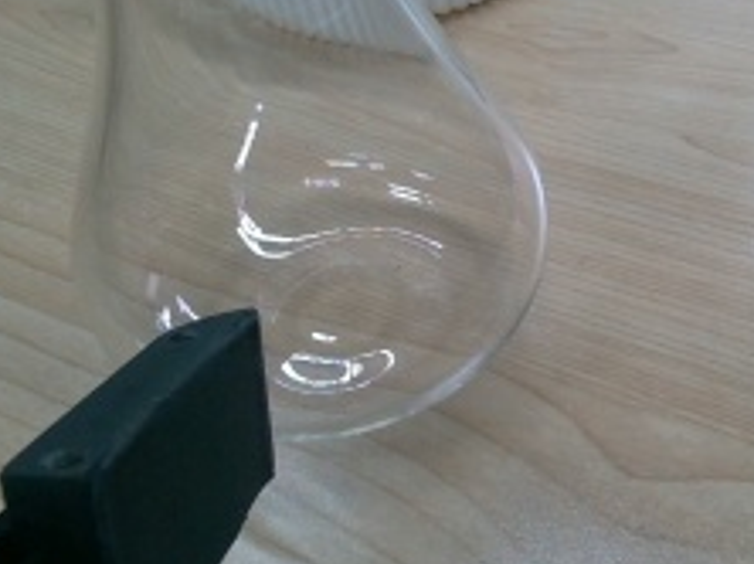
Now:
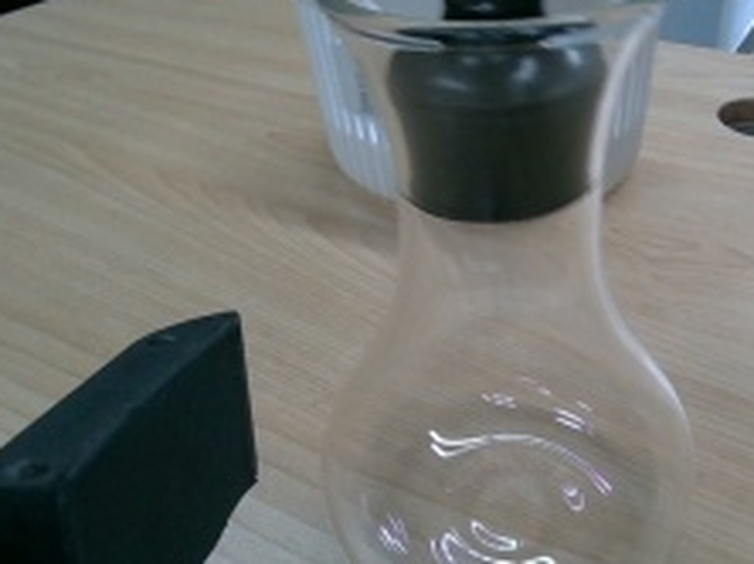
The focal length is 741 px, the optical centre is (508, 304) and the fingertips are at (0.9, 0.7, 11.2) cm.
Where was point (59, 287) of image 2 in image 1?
out of view
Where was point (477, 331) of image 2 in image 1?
[296, 115]
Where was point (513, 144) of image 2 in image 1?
out of view
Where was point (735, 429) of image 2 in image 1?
[629, 211]
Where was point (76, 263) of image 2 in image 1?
out of view
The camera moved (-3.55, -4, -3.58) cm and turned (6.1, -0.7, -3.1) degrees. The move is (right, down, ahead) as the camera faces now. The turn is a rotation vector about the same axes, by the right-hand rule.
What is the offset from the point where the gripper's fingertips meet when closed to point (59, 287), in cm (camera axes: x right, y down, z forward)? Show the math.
Match in image 1: out of view, so can't triangulate
Estimated depth ≈ 28.9 cm
Right of the camera ≈ -17.7 cm
Down from the camera ≈ -0.7 cm
From the fingertips = (right, down, depth) - fingertips = (-17.7, -0.7, 28.9) - (0.9, 0.7, 11.2) = (-18.6, -1.4, 17.7) cm
Is that point where the fingertips would close? no
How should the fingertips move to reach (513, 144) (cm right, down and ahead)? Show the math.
Match in image 1: out of view, so can't triangulate
Estimated depth ≈ 11.2 cm
Right of the camera = (x - centre x) × depth / focal length = (513 - 508) × 11.2 / 741 = 0.1 cm
Down from the camera = (y - centre y) × depth / focal length = (144 - 304) × 11.2 / 741 = -2.4 cm
From the fingertips = (right, down, depth) - fingertips = (0.1, -2.4, 11.2) - (0.9, 0.7, 11.2) = (-0.8, -3.1, 0.0) cm
Is that point where the fingertips would close? no
